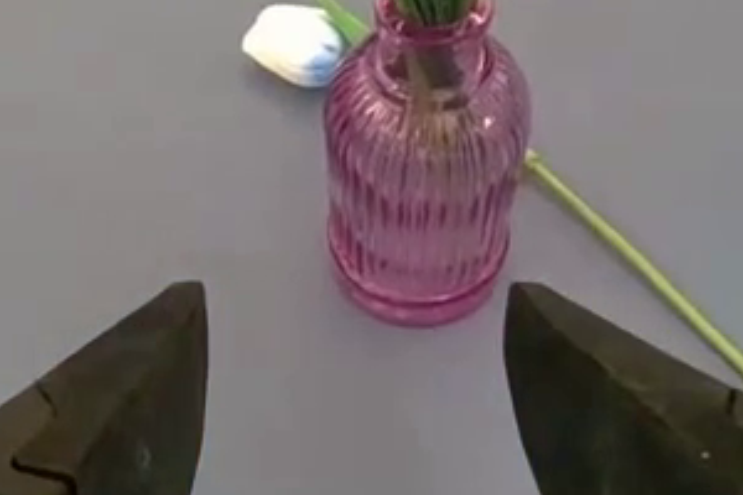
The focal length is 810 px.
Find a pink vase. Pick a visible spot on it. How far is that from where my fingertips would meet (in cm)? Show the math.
Where the fingertips would meet: pixel (365, 320), depth ~ 10.9 cm
Pink vase: pixel (424, 181), depth ~ 22.3 cm
Forward = object depth - fingertip depth = 22.3 - 10.9 = 11.4 cm
Right of the fingertips ~ 2.8 cm
Down from the fingertips ~ -1.9 cm
Total distance = sqrt(forward**2 + right**2 + down**2) = sqrt(11.4**2 + 2.8**2 + (-1.9)**2) = 11.9 cm
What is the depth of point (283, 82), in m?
0.35
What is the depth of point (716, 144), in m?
0.32
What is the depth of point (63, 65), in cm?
37.1
